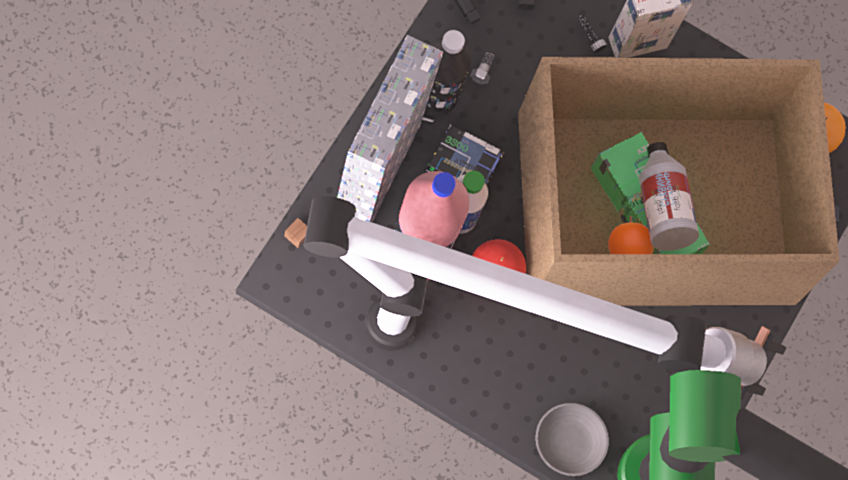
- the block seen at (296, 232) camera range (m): 3.13
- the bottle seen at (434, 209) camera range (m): 2.91
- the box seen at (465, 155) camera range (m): 3.19
